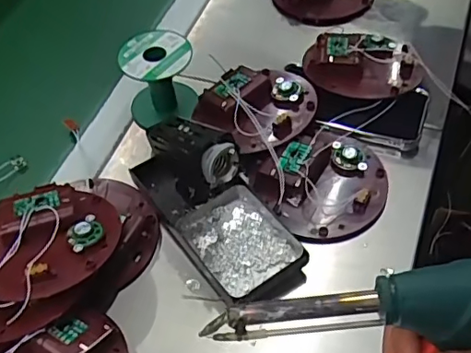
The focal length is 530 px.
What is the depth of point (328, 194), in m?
0.46
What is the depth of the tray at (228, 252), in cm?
44.2
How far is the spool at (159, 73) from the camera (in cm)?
52.6
